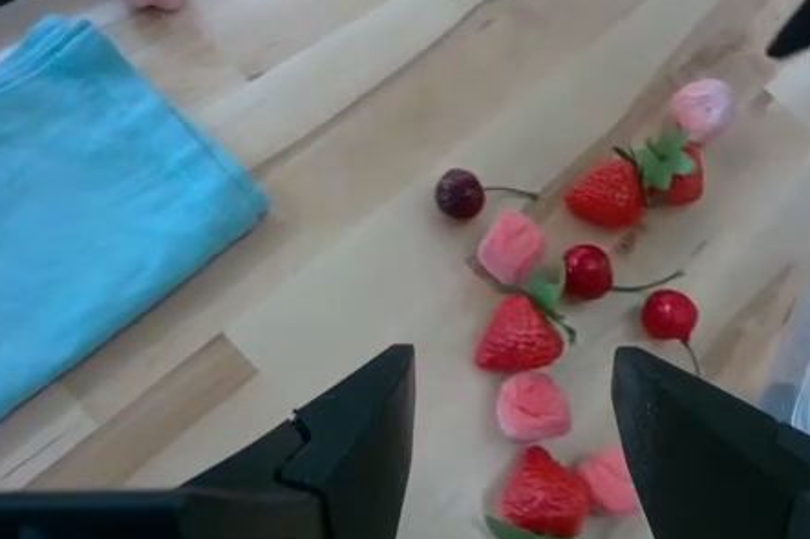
To push the cloth at 61,200 off the farther of the photo's left and right edges, which side of it do I poke, left or right? Answer in JSON.

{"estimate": "left"}

If the cloth at 61,200 were pushed to the left in the image, would it end up nearer the photo's centre? Answer in JSON.

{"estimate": "no"}

